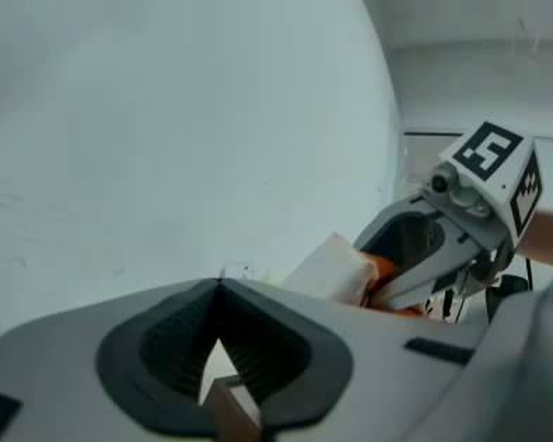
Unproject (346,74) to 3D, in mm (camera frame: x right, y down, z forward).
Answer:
(305, -547, 718)

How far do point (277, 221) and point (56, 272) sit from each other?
0.439 meters

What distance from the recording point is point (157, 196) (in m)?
0.264

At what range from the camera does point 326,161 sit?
671 millimetres

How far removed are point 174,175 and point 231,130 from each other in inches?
5.43

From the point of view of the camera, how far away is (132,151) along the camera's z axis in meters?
0.217

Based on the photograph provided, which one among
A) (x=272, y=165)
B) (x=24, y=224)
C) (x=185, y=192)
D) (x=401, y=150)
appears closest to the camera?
(x=24, y=224)

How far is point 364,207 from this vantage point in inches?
44.78

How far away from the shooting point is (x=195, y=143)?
0.293 m

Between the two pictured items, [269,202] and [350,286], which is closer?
[350,286]

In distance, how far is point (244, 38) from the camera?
1.035 feet

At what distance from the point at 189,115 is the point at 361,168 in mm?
898

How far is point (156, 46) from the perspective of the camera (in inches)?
7.72

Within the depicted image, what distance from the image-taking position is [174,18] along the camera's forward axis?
20.0 centimetres

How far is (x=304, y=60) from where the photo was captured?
0.484 metres

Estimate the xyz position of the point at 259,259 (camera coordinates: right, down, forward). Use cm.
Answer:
(-3.7, 8.9, 49.3)

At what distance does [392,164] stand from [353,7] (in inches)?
46.38

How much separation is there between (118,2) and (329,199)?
2.448ft

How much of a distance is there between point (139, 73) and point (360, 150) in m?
0.943

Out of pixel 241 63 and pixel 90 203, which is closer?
pixel 90 203

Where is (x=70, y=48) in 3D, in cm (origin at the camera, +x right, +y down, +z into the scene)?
(-22.4, -19.3, 11.2)

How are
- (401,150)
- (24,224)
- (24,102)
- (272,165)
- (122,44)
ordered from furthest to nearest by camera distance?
(401,150) → (272,165) → (122,44) → (24,224) → (24,102)

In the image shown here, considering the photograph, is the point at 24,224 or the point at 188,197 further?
the point at 188,197
